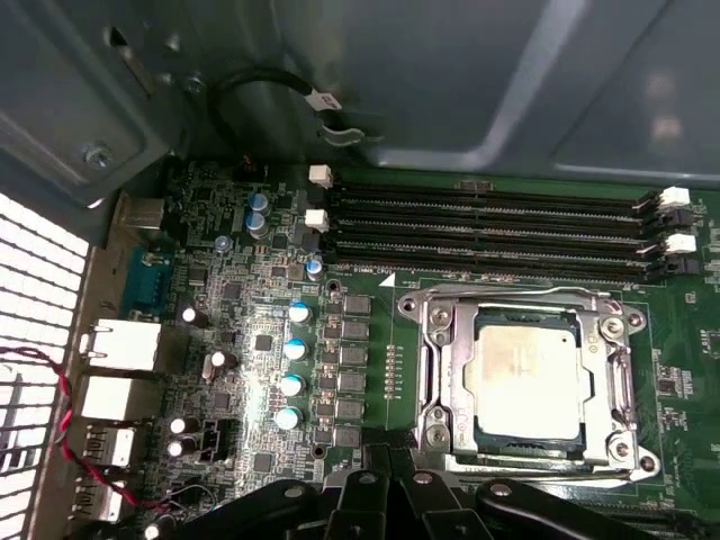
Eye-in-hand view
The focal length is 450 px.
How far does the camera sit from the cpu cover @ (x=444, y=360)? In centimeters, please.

17.5 centimeters

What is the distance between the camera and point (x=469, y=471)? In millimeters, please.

169 millimeters

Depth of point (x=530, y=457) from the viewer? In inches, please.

6.6 inches

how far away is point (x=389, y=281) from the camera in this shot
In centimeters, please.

19.0 centimeters

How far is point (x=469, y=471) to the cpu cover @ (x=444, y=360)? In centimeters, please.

4.3 centimeters

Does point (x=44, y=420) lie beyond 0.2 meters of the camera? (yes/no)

no

